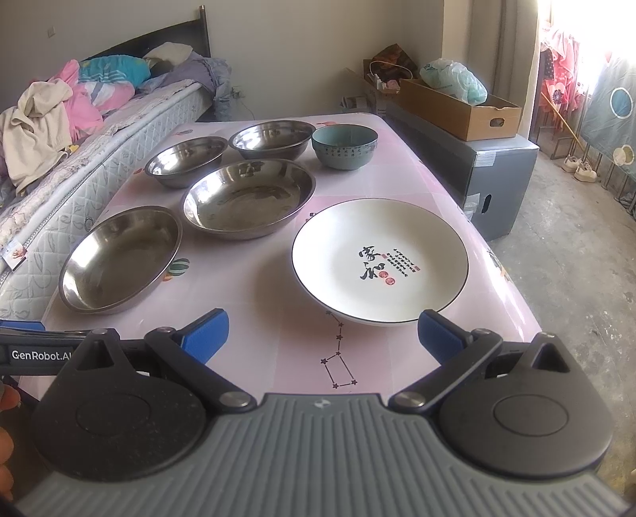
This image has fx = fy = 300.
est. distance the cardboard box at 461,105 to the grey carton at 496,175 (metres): 0.26
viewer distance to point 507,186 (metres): 0.89
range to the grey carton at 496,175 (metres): 0.84
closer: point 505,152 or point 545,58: point 505,152
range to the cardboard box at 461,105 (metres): 0.77
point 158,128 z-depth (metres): 1.09
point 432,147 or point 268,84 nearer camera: point 432,147
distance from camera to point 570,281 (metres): 0.86
